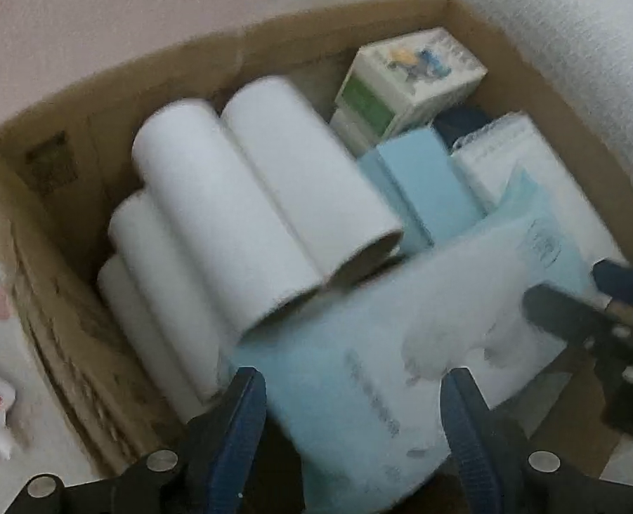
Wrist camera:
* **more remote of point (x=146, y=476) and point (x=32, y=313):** point (x=32, y=313)
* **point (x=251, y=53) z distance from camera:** 194 millimeters
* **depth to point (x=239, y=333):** 170 millimeters
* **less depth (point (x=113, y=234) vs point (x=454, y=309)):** point (x=454, y=309)
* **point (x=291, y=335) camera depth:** 164 millimeters
